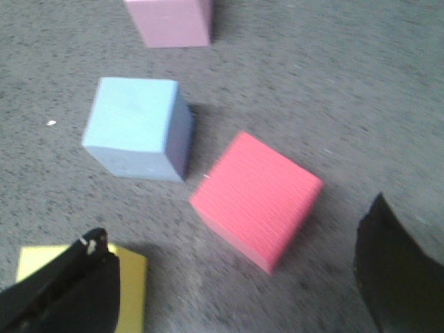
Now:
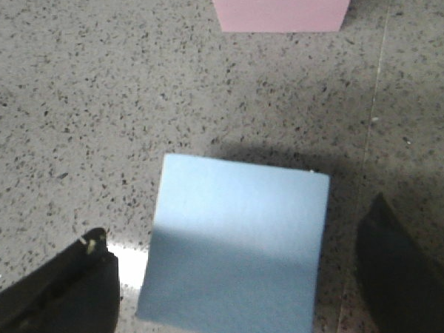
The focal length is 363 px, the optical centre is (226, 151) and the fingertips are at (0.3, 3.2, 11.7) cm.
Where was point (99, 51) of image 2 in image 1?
[77, 59]
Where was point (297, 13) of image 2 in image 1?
[182, 33]
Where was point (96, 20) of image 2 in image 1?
[77, 44]
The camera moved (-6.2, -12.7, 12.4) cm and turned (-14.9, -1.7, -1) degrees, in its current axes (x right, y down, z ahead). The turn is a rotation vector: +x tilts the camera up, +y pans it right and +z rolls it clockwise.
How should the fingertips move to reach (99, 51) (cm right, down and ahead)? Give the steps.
In image 1: (77, 59)
Lens distortion: small
Without the rotation = (77, 59) rotated by (14.9, 1.7, 1) degrees = (77, -52)
Parallax in y = -52 − 51 = -103 px
Pixels from centre = -52 − 151 = -203 px
Depth = (focal length × move down − pixels from centre × move ahead) / parallax = (363 × (-12.7) − (-203) × 12.4) / (-103) = (-4610.1 − (-2517.2)) / (-103) = -2092.9 / (-103) = 20.3 cm
Right of the camera = (x − centre x) × depth / focal length = (99 − 226) × 20.3 / 363 = -7.1 cm
Down from the camera = (y − centre y) × depth / focal length = (51 − 151) × 20.3 / 363 = -5.6 cm
Offset = (right, down, depth) − fingertips = (-7.1, -5.6, 20.3) − (0.3, 3.2, 11.7) = (-7.4, -8.8, 8.6) cm
Between the fingers? no
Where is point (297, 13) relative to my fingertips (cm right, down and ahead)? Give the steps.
In image 1: (182, 33)
Lens distortion: small
Without the rotation = (182, 33) rotated by (14.9, 1.7, 1) degrees = (191, -84)
Parallax in x = 191 − 297 = -106 px
Pixels from centre = 191 − 226 = -35 px
Depth = (focal length × move right − pixels from centre × move ahead) / parallax = (363 × (-6.2) − (-35) × 12.4) / (-106) = (-2250.6 − (-434)) / (-106) = -1816.6 / (-106) = 17.1 cm
Right of the camera = (x − centre x) × depth / focal length = (297 − 226) × 17.1 / 363 = 3.3 cm
Down from the camera = (y − centre y) × depth / focal length = (13 − 151) × 17.1 / 363 = -6.5 cm
Offset = (right, down, depth) − fingertips = (3.3, -6.5, 17.1) − (0.3, 3.2, 11.7) = (3.0, -9.7, 5.4) cm
Between the fingers? no
